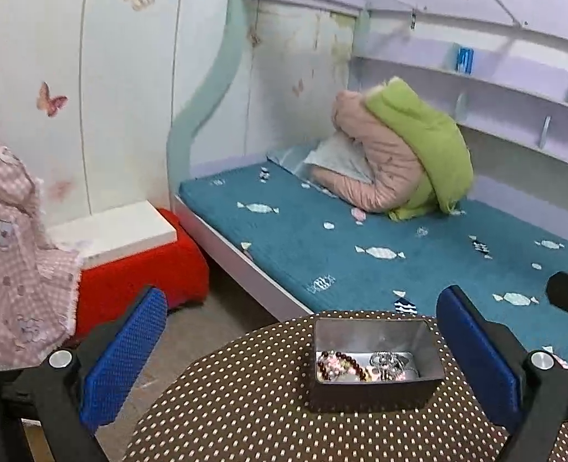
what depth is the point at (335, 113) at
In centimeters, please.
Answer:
147.7
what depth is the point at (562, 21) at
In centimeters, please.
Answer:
91.5
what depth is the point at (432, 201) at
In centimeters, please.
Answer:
138.6
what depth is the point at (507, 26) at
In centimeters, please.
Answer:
116.1
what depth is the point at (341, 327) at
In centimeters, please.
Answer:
40.0
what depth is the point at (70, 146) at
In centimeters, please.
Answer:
110.0
